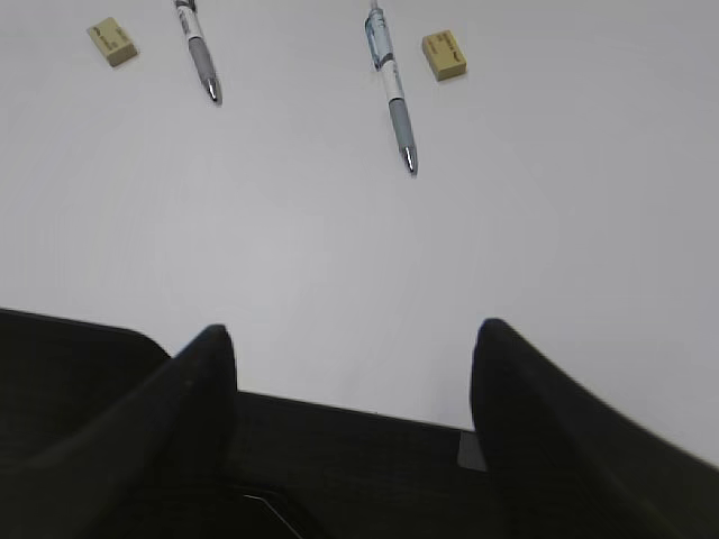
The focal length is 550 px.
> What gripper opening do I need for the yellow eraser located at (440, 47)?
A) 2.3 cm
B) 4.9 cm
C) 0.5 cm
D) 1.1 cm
A
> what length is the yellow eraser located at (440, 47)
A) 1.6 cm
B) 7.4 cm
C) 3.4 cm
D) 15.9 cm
C
